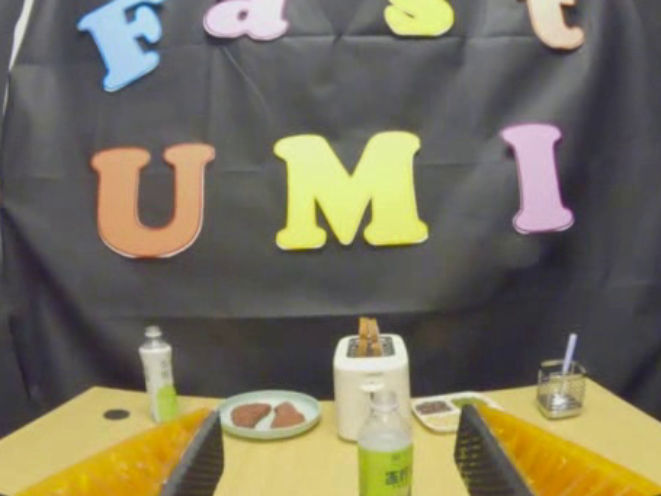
Could you check which is nearer to the camera, the plate @ (270, 413) or the spot at (417, 278)?
the plate @ (270, 413)
Guess how far the flat dish @ (440, 409) is from the lens. A rough figure will do.
82 centimetres
Give the depth of the white toaster @ (371, 378) relative to the camera. A rough figure will do.
71 centimetres
Out of the spot at (641, 200) and the spot at (600, 406), which one is the farther away?
the spot at (641, 200)
How far away does the spot at (238, 361) sit from the point where this was shot? A rough figure will do.
102 centimetres
